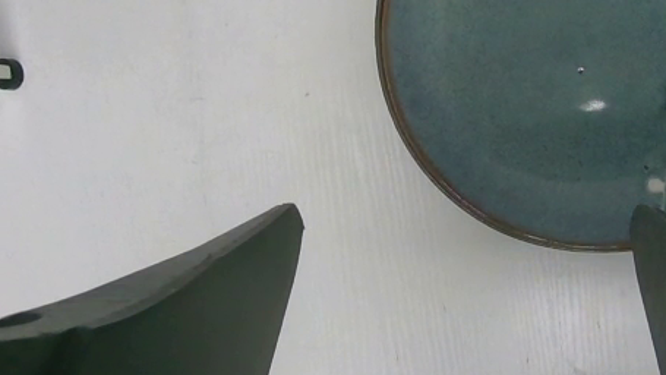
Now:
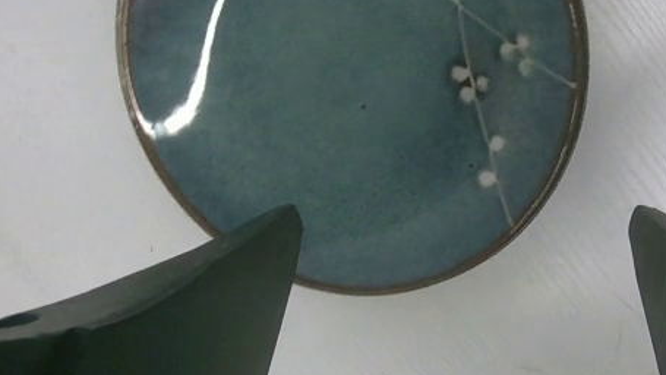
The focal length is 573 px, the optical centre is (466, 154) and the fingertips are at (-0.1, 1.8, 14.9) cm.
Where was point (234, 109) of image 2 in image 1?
[469, 15]
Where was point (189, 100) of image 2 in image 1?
out of view
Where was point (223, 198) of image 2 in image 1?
[417, 82]
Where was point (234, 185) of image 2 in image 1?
[432, 76]
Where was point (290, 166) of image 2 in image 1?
[487, 86]
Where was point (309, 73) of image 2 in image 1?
[550, 21]
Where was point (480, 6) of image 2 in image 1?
out of view
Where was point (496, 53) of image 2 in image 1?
out of view
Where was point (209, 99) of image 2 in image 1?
out of view
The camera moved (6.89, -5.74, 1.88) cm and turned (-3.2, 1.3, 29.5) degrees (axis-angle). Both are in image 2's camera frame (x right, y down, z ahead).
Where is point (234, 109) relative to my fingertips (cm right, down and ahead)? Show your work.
In image 1: (469, 15)
Lens distortion: small
Without the rotation = (469, 15) rotated by (3.2, -1.3, -29.5) degrees = (378, 2)
Disparity in x = 378 − 234 = 144 px
Pixels from centre = 378 − 466 = -88 px
Depth = (focal length × move right − pixels from centre × move ahead) ÷ disparity = (573 × 6.89 − (-88) × 1.88) ÷ 144 = (3947.97 − (-165.44)) ÷ 144 = 4113.41 ÷ 144 = 28.6 cm
Right of the camera = (x − centre x) × depth ÷ focal length = (234 − 466) × 28.6 ÷ 573 = -11.6 cm
Down from the camera = (y − centre y) × depth ÷ focal length = (109 − 154) × 28.6 ÷ 573 = -2.2 cm
From the fingertips = (right, down, depth) − fingertips = (-11.6, -2.2, 28.6) − (-0.1, 1.8, 14.9) = (-11.5, -4.0, 13.7) cm
Is that point where the fingertips would close? no
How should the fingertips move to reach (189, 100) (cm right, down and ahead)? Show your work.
In image 1: out of view, so can't triangulate
Depth ≈ 28.0 cm
Right of the camera = (x − centre x) × depth ÷ focal length = (189 − 466) × 28.0 ÷ 573 = -13.5 cm
Down from the camera = (y − centre y) × depth ÷ focal length = (100 − 154) × 28.0 ÷ 573 = -2.6 cm
From the fingertips = (right, down, depth) − fingertips = (-13.5, -2.6, 28.0) − (-0.1, 1.8, 14.9) = (-13.4, -4.4, 13.1) cm
Is that point where the fingertips would close? no
